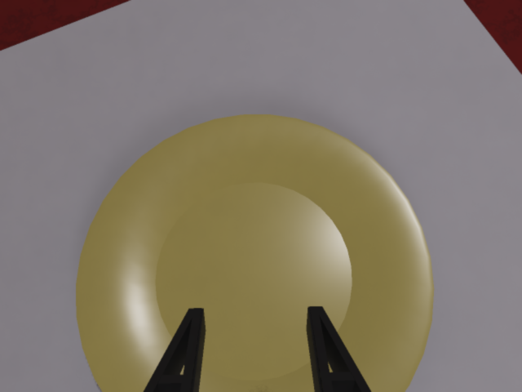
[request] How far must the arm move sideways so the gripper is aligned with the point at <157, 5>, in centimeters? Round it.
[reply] left by 8 centimeters
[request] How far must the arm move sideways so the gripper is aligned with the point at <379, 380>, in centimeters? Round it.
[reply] right by 7 centimeters
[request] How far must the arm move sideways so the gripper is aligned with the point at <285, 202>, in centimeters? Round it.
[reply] right by 2 centimeters
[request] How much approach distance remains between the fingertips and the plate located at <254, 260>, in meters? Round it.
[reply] 0.11 meters
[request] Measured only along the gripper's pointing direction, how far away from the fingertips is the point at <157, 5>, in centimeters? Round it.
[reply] 29 centimeters
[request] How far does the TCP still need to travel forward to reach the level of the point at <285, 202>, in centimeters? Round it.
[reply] 14 centimeters
